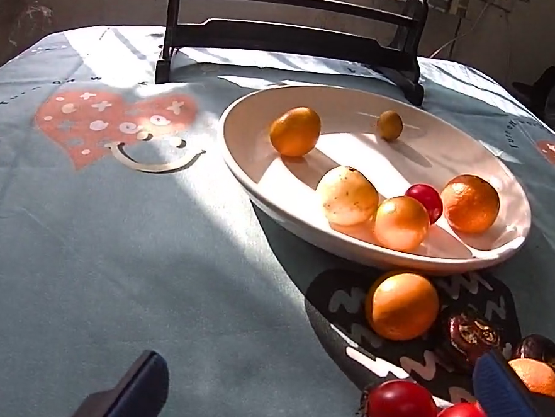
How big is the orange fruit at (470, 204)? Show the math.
Real size ≈ 4.3 cm
Edge pixels: (470, 174), (470, 234)
Size in the image = 234 - 174 = 60 px
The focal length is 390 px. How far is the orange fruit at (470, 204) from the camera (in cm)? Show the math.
Depth = focal length · real size / size in the image = 390 · 4.3 / 60 = 27.9 cm
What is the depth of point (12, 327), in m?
0.14
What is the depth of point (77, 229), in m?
0.20
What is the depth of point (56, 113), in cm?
27.6
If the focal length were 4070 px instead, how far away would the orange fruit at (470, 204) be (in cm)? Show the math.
Depth = focal length · real size / size in the image = 4070 · 4.3 / 60 = 291.7 cm
